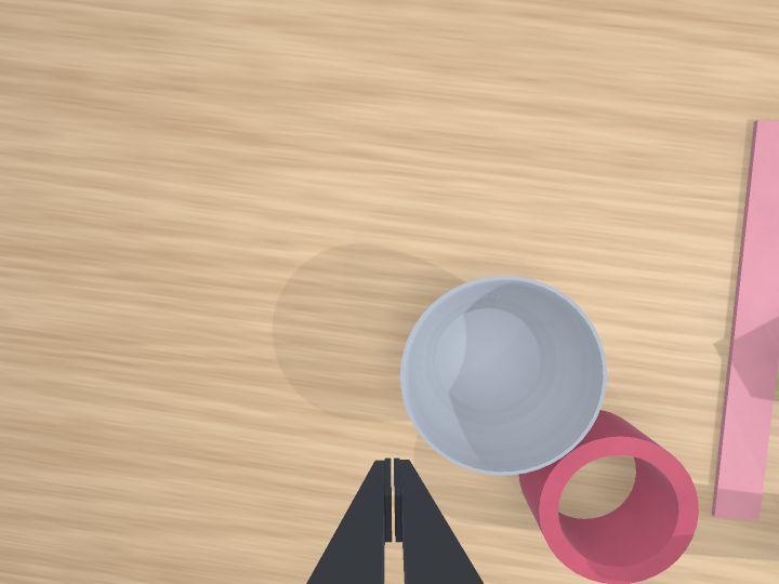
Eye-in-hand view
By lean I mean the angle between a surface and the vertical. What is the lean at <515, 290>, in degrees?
27 deg
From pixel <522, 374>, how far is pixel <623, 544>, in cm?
13.3 cm
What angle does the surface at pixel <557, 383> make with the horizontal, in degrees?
55 deg
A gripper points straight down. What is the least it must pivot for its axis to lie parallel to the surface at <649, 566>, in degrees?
89 deg
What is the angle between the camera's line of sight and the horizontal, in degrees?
85 deg
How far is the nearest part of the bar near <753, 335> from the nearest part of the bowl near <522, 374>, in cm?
12.2 cm
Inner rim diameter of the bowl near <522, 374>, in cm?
12.3 cm
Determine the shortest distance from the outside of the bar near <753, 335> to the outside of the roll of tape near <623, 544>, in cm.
4.6 cm
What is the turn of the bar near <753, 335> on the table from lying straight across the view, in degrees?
88 deg
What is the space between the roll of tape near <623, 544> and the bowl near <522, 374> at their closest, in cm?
0.5 cm
